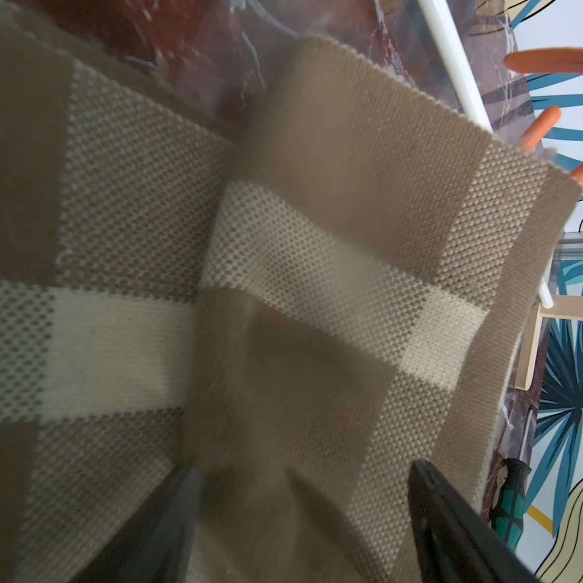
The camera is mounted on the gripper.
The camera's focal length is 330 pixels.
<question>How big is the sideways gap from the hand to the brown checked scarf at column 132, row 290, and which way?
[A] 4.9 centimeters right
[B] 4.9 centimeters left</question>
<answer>[B]</answer>
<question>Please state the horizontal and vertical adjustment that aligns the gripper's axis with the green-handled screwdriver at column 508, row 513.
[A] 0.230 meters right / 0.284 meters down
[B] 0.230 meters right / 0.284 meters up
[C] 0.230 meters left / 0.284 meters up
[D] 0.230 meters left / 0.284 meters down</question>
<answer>[A]</answer>
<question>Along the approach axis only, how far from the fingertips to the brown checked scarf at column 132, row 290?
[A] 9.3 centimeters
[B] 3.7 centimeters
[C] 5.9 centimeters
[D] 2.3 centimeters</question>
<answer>[D]</answer>
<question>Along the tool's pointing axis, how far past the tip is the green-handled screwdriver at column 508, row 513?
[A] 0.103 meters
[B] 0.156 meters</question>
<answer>[B]</answer>
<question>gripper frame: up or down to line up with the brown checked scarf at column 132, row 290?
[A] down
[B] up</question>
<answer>[B]</answer>
